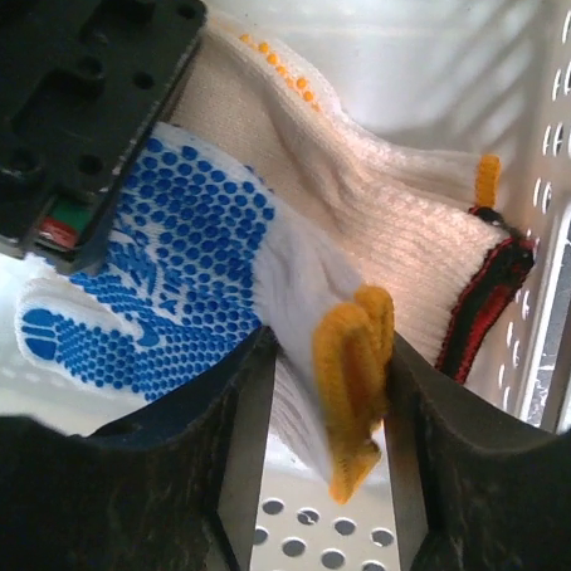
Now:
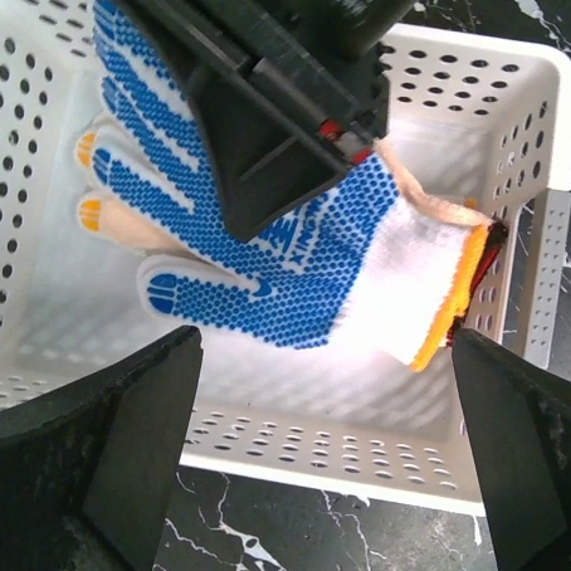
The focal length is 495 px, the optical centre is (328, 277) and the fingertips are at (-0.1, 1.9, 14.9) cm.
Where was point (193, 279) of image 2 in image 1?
[67, 318]
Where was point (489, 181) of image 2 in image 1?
[542, 109]
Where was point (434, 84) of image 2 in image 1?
out of view
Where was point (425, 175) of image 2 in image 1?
[415, 110]
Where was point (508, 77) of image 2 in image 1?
out of view
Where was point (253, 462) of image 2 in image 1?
out of view
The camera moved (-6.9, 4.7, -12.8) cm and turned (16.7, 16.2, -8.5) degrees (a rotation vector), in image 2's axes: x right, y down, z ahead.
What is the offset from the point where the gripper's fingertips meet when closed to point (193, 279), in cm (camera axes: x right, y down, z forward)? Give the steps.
Match in image 1: (67, 318)
Lens distortion: small
Without the rotation = (67, 318) rotated by (-16.7, -16.2, 8.5) degrees = (-196, 435)
Parallax in x = -196 - 193 = -389 px
Pixels from centre = -196 - 328 = -524 px
Depth = (focal length × move right - pixels from centre × move ahead) / parallax = (495 × (-6.9) - (-524) × (-12.8)) / (-389) = (-3415.5 - 6707.2) / (-389) = -10122.7 / (-389) = 26.0 cm
Right of the camera = (x - centre x) × depth / focal length = (193 - 328) × 26.0 / 495 = -7.1 cm
Down from the camera = (y - centre y) × depth / focal length = (279 - 277) × 26.0 / 495 = 0.1 cm
From the fingertips = (right, down, depth) - fingertips = (-7.1, 0.1, 26.0) - (-0.1, 1.9, 14.9) = (-7.0, -1.8, 11.1) cm
If I closed now, would that point be between the fingertips? no
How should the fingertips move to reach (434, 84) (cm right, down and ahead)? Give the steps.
Match in image 1: out of view, so can't triangulate
Depth ≈ 26.0 cm
Right of the camera = (x - centre x) × depth / focal length = (434 - 328) × 26.0 / 495 = 5.6 cm
Down from the camera = (y - centre y) × depth / focal length = (84 - 277) × 26.0 / 495 = -10.1 cm
From the fingertips = (right, down, depth) - fingertips = (5.6, -10.1, 26.0) - (-0.1, 1.9, 14.9) = (5.7, -12.0, 11.1) cm
If I closed now, would that point be between the fingertips? no
